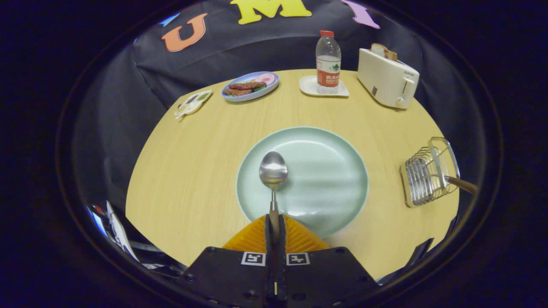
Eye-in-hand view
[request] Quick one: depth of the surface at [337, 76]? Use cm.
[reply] Roughly 27.7 cm.
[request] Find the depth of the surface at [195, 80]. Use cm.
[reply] Roughly 57.5 cm.
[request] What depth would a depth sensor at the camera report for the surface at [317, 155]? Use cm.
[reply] Roughly 23.9 cm.
